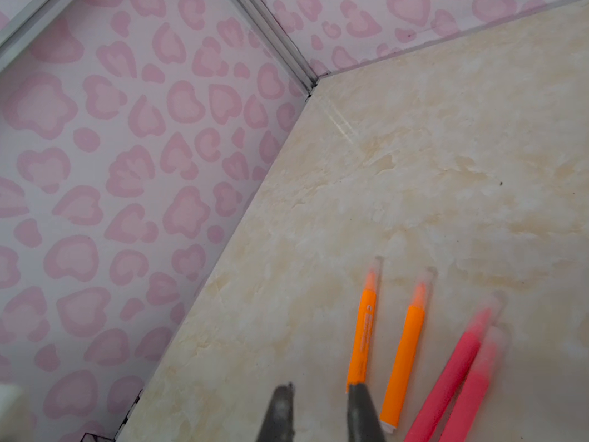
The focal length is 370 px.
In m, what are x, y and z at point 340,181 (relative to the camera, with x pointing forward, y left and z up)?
(0.537, -0.068, 0.055)

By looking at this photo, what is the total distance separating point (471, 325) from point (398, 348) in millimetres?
65

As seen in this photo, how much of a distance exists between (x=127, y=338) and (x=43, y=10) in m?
0.479

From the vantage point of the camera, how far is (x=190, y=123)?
690 mm

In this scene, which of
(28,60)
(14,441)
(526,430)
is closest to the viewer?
(14,441)

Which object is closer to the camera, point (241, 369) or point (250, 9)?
point (241, 369)

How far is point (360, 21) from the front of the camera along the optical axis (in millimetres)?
640

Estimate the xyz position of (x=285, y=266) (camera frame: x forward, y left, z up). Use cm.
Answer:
(51.8, 1.0, -5.7)

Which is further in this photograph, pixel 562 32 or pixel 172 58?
pixel 172 58

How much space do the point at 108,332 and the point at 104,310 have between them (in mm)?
35

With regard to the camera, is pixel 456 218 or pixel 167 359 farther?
pixel 167 359

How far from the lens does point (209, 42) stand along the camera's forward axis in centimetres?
69.7

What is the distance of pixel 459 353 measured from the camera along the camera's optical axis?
295 millimetres

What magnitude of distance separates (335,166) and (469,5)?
298 millimetres

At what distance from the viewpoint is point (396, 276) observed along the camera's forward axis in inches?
15.25

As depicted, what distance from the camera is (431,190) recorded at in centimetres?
41.3

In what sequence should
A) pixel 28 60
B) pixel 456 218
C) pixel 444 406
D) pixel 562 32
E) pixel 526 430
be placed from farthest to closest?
pixel 28 60
pixel 562 32
pixel 456 218
pixel 444 406
pixel 526 430

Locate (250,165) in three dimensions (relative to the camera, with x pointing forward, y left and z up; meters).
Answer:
(0.774, 0.089, 0.110)

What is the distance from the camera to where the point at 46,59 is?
55.1cm

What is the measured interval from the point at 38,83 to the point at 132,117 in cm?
13.0

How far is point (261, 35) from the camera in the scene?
29.69 inches

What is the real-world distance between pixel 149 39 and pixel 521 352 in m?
0.668

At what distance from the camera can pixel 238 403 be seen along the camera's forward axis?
44.6cm
